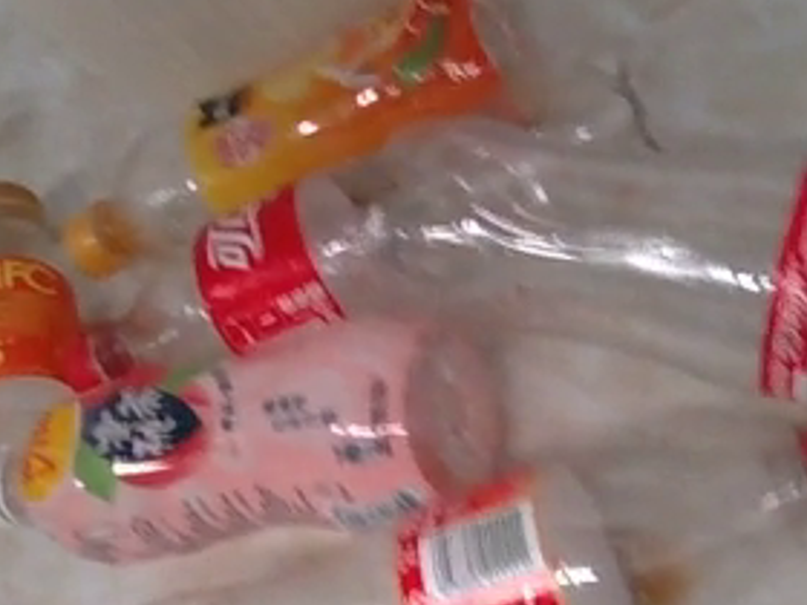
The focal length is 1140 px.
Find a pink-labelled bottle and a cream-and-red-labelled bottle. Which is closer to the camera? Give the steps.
Pink-labelled bottle: at (364, 424), depth ≈ 33.1 cm
Cream-and-red-labelled bottle: at (511, 597), depth ≈ 28.9 cm
Depths: 28.9 < 33.1
Answer: cream-and-red-labelled bottle
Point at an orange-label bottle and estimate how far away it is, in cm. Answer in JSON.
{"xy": [12, 315], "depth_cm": 46.4}
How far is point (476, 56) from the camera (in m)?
0.388
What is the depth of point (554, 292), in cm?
32.3
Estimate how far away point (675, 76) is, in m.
0.408
